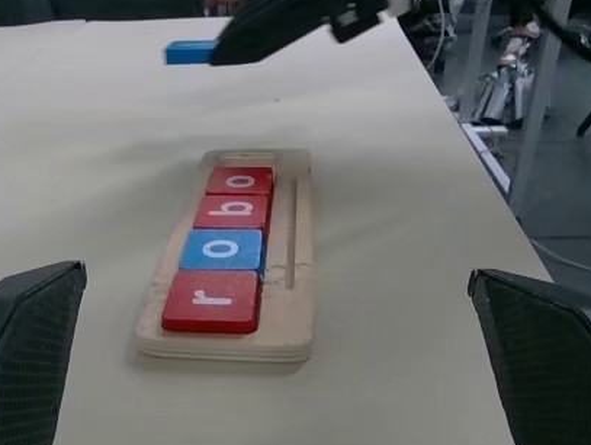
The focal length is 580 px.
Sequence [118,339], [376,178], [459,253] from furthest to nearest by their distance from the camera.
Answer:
[376,178], [459,253], [118,339]

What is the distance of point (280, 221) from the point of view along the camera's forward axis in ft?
0.84

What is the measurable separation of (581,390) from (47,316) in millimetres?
73

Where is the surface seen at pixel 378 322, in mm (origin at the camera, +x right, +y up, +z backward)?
(29, -36, -206)

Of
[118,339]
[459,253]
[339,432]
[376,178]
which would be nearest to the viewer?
[339,432]

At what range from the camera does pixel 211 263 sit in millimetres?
218

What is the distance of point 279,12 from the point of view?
11.74 inches

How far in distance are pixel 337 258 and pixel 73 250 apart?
0.385 feet

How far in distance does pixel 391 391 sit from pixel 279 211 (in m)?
0.11

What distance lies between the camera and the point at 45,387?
0.08 meters

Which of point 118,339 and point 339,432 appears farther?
point 118,339

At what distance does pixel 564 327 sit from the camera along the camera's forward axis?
78mm

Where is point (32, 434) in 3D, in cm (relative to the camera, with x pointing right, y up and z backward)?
(-3.6, -2.9, -7.3)

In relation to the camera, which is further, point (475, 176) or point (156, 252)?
point (475, 176)

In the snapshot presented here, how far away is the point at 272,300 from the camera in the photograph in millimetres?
205

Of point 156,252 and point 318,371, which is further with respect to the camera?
point 156,252

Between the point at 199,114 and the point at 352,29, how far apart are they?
0.439ft

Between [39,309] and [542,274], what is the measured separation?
20.5 cm

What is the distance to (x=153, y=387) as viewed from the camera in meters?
0.18

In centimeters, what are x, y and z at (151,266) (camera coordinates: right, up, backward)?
(-6.1, -1.9, -23.8)

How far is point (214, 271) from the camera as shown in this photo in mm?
214

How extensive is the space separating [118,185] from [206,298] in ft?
0.44

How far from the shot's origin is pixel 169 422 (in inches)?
6.50
